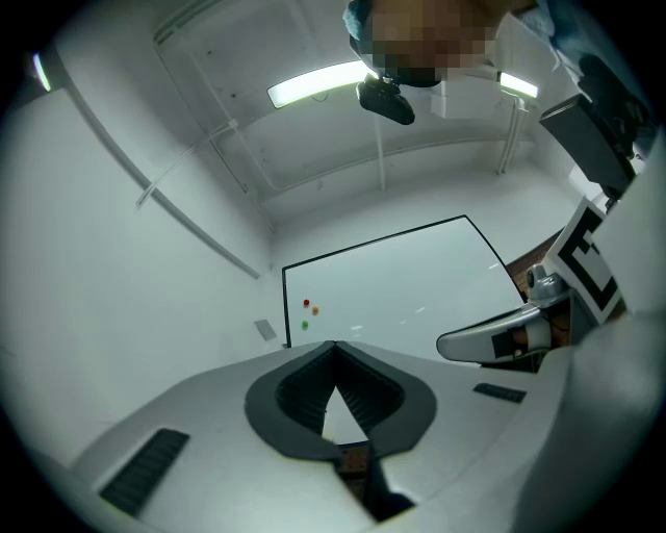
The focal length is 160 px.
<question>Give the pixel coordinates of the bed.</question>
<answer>This photo doesn't show any bed.</answer>
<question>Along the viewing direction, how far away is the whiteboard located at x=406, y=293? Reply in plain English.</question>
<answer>Relative to the camera, the whiteboard located at x=406, y=293 sits at a depth of 66.6 cm.</answer>
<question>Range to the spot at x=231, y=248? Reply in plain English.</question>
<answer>Along the camera's viewing axis, the spot at x=231, y=248 is 126.3 cm out.</answer>
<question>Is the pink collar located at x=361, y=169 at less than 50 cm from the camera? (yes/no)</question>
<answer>I can't answer that: there isn't a pink collar in the photo.</answer>
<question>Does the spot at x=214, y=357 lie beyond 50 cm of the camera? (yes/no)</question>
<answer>yes</answer>
